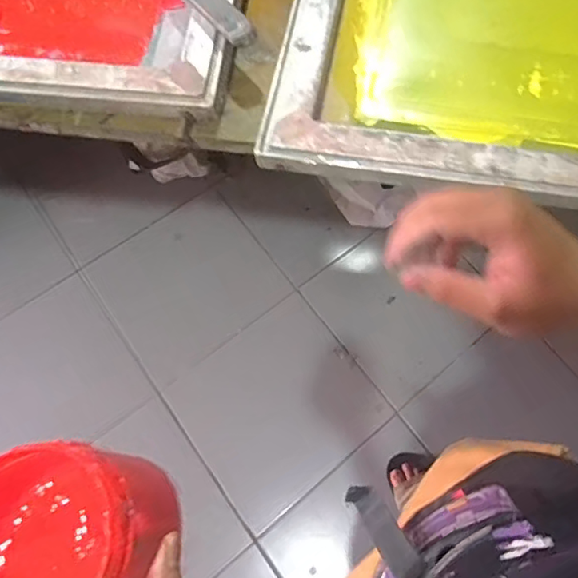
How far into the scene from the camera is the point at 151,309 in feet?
4.822

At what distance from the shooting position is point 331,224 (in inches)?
58.21

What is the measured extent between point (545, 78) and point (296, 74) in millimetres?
237

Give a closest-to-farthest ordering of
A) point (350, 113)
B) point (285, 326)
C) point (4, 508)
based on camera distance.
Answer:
point (4, 508) → point (350, 113) → point (285, 326)

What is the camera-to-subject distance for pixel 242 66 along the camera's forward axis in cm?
50.8

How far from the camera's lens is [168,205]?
1.563 m

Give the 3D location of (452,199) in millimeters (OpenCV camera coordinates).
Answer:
(87, -48, 264)

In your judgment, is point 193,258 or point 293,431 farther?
point 193,258

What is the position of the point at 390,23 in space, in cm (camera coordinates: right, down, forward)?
(10.0, -26.3, 48.9)

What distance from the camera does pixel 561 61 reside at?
0.458m

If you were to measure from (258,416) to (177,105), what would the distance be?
0.975m

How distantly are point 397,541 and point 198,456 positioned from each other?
3.187 feet

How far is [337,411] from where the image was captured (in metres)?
1.309

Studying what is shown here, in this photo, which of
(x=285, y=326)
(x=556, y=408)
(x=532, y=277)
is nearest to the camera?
(x=532, y=277)

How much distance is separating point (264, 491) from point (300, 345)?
33.5 cm

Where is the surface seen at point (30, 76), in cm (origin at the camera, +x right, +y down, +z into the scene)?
(-21.6, -18.7, 49.4)

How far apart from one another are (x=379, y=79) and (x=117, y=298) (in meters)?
1.152

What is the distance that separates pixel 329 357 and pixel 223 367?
0.264 m

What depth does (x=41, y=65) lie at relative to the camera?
0.499 m

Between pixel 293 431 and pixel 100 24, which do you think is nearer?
pixel 100 24

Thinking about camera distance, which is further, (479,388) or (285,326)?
(285,326)

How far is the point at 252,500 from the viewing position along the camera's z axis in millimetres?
1269

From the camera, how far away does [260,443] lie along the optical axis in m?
1.313
